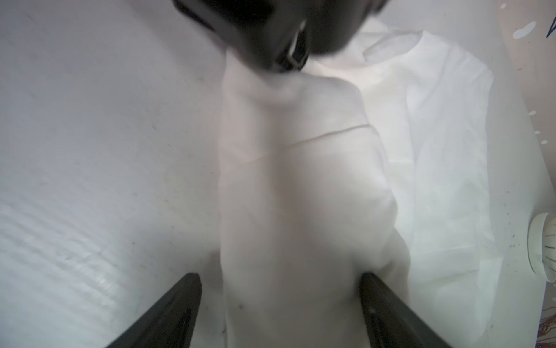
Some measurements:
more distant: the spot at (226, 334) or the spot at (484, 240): the spot at (484, 240)
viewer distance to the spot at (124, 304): 3.8 in
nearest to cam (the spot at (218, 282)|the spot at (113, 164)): the spot at (113, 164)
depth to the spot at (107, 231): 3.7 in
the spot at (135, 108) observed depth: 3.9 in
